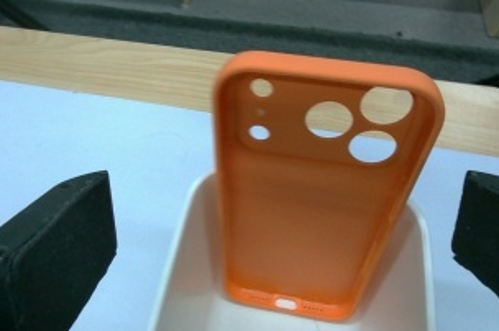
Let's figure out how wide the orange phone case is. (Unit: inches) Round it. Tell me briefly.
About 3 in across.
